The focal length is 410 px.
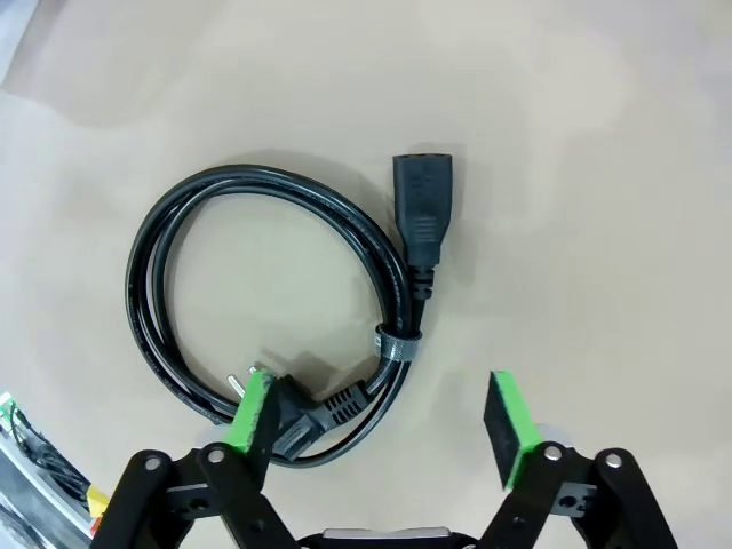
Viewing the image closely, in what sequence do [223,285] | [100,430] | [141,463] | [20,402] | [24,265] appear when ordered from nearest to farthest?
[141,463], [223,285], [24,265], [100,430], [20,402]

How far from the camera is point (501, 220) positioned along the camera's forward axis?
0.166 metres

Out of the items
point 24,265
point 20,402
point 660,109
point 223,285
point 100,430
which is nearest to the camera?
point 660,109

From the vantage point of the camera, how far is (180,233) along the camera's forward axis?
7.79 inches

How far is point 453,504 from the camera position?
22.4cm

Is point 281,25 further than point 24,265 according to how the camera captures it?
No

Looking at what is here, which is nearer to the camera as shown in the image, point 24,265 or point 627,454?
point 627,454

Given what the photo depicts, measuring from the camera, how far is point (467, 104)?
0.504 ft

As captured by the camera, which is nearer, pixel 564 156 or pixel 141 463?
pixel 141 463

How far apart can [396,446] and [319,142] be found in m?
0.161

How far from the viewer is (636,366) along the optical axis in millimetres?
174

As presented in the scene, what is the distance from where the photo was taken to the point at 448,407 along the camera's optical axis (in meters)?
0.201

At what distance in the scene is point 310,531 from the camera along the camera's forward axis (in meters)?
0.257

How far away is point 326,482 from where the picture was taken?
0.773 ft

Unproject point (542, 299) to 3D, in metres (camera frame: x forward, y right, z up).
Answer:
(0.174, 0.078, -0.007)

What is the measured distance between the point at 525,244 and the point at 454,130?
5.6 centimetres

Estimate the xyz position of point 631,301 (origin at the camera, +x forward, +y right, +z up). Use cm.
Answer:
(16.5, 12.3, -0.8)

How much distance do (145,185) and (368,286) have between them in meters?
0.129

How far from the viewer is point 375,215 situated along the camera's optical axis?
17.6 cm

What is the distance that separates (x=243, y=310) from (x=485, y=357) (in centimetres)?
12.2

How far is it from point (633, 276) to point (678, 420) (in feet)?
0.326

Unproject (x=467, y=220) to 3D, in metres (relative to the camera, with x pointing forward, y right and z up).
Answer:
(0.169, 0.042, 0.027)

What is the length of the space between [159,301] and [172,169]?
72mm
